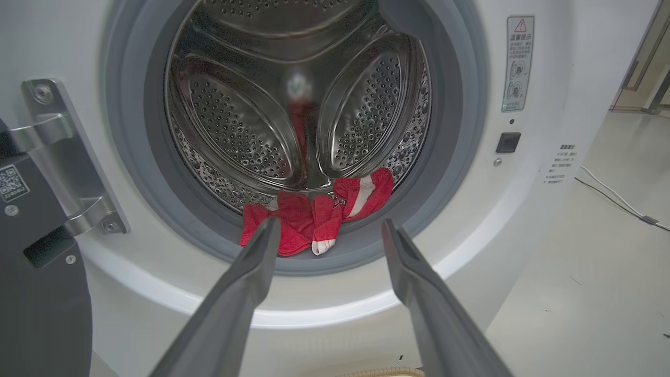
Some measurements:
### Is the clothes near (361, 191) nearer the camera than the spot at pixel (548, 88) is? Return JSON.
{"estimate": false}

